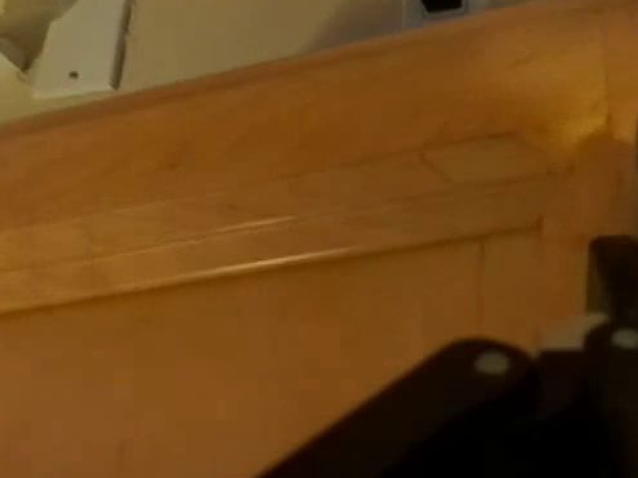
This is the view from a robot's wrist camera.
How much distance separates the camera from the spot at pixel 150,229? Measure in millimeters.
245 mm
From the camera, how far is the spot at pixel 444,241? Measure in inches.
8.5 in
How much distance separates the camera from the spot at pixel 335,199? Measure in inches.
8.8 in
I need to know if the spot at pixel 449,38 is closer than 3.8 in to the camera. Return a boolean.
False
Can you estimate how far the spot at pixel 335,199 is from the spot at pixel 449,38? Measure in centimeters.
4.6 cm
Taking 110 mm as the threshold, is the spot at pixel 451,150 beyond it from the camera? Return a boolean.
True
